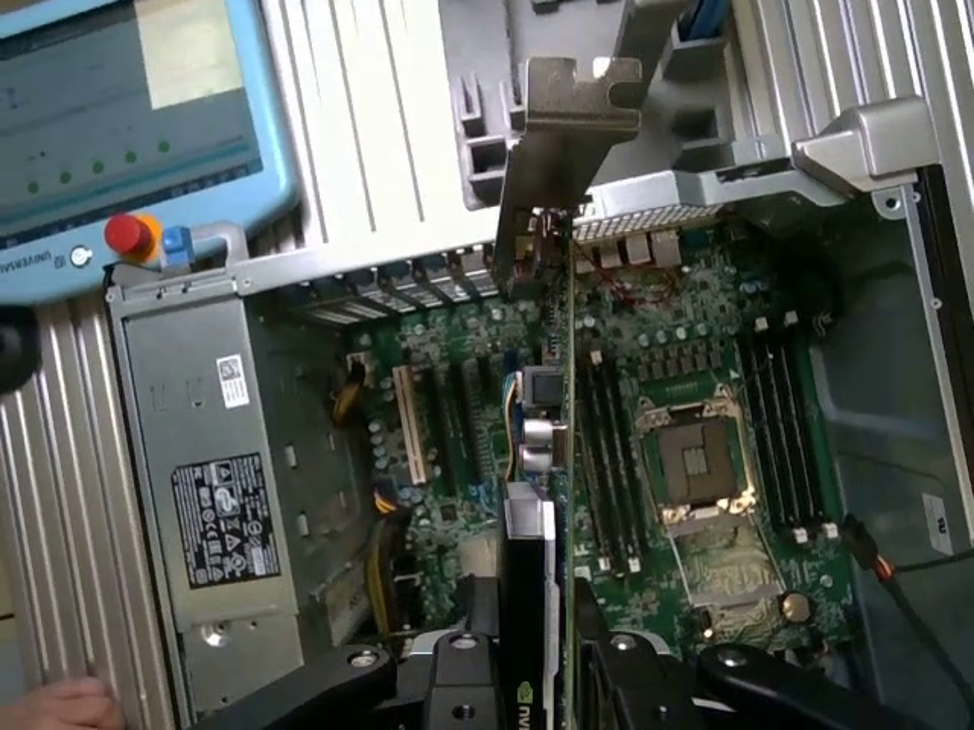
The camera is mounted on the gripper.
| the square metal cpu socket observed depth | 42.5 centimeters |
| the square metal cpu socket est. width | 4.7 centimeters |
| direct distance the large green motherboard seen at (705,531)–the square metal cpu socket seen at (694,449) | 5.9 centimeters |
